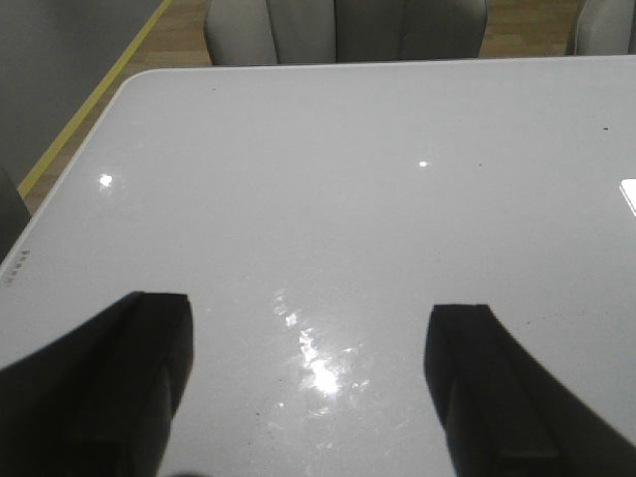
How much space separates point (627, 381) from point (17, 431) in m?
0.407

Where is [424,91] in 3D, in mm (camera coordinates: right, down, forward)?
(141, -195, 670)

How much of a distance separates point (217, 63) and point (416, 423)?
0.728m

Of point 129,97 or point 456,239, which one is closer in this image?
point 456,239

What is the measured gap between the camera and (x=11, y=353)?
0.416m

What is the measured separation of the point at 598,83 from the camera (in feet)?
2.164

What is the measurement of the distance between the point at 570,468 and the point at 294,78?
700 mm

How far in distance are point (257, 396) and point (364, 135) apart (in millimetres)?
348

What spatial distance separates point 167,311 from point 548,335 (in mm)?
367

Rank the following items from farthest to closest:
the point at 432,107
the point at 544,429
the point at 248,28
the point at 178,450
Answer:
the point at 248,28
the point at 432,107
the point at 178,450
the point at 544,429

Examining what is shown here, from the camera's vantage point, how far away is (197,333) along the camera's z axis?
419mm

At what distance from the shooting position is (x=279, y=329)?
418 mm

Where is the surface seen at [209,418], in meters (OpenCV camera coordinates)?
(-0.077, 0.127, 0.368)

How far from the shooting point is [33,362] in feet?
0.268

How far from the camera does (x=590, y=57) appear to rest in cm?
70.5

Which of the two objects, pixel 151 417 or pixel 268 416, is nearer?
pixel 151 417

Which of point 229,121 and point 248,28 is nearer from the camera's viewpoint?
point 229,121

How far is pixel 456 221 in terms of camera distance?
1.624ft

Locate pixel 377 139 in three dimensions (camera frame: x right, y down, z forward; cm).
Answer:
(7.1, -11.8, 60.0)

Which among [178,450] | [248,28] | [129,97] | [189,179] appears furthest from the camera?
[248,28]

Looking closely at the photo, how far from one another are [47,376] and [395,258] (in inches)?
15.92

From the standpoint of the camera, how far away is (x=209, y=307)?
0.438m

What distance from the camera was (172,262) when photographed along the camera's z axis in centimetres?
47.7
